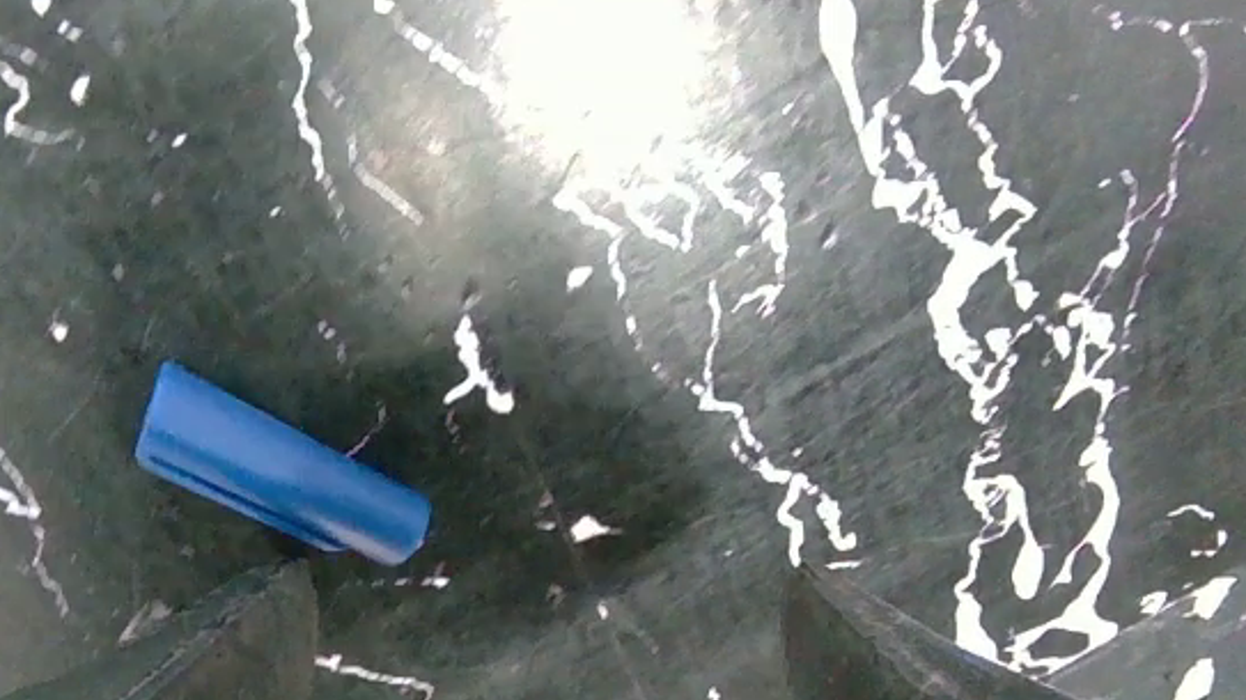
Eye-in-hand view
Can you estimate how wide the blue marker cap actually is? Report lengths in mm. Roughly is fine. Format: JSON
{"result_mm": 13}
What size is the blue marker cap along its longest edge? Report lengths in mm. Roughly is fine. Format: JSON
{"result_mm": 41}
